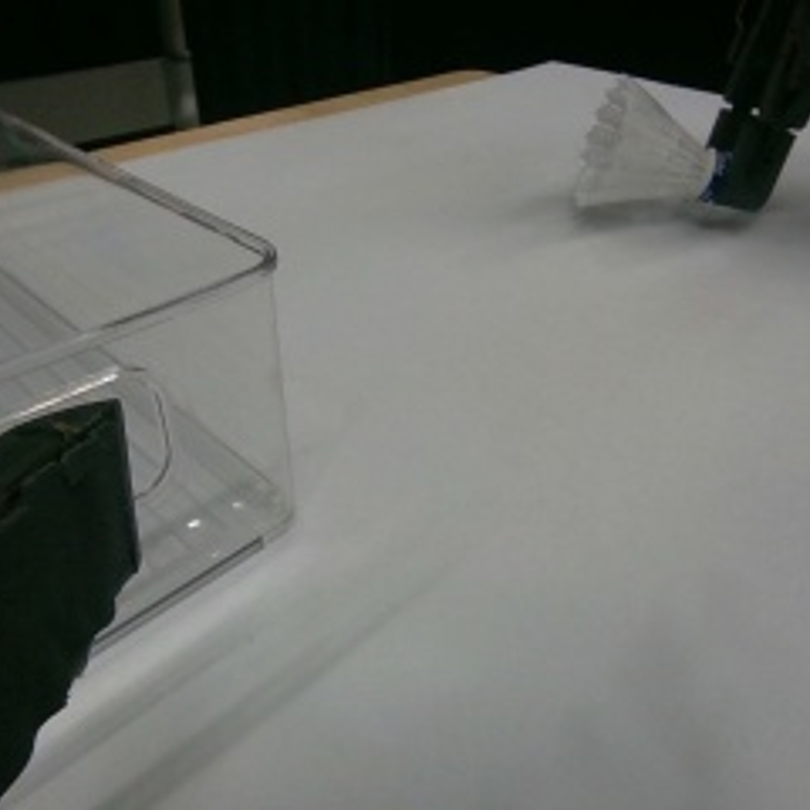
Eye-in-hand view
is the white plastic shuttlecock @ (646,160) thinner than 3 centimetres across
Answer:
no
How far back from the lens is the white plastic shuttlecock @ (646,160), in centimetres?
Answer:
35.2 centimetres
